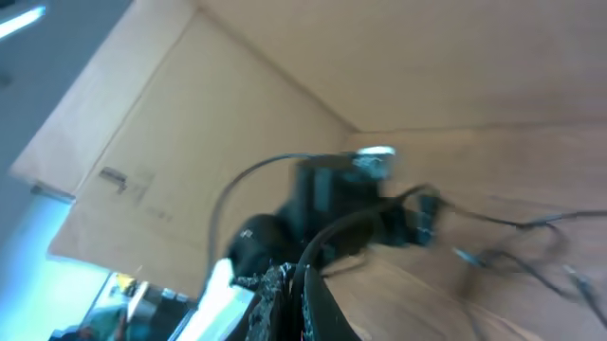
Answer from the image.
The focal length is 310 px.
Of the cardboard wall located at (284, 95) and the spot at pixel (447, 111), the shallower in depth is the spot at pixel (447, 111).
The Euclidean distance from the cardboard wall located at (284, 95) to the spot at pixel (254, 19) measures 0.306m.
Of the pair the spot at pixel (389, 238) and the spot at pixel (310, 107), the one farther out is the spot at pixel (310, 107).
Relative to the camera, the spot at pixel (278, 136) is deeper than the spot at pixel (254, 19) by 0.272m.
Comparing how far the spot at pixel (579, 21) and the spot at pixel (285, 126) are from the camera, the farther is the spot at pixel (285, 126).
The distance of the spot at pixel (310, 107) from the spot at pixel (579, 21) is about 0.782m.
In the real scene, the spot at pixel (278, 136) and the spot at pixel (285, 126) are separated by 0.044m, point to point.
